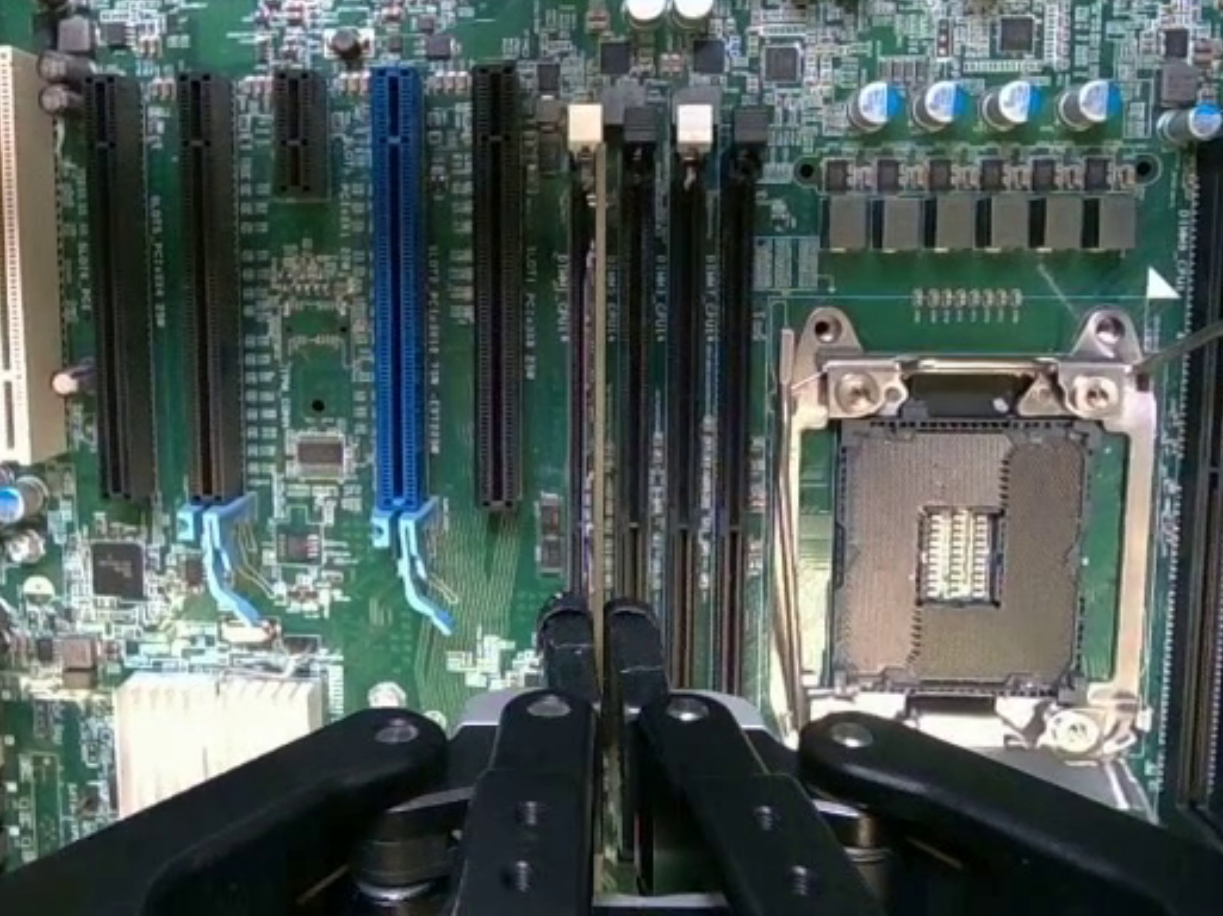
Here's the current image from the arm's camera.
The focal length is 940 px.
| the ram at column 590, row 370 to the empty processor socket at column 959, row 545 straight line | 85 millimeters |
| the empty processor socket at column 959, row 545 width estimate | 50 millimeters |
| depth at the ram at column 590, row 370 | 197 millimeters |
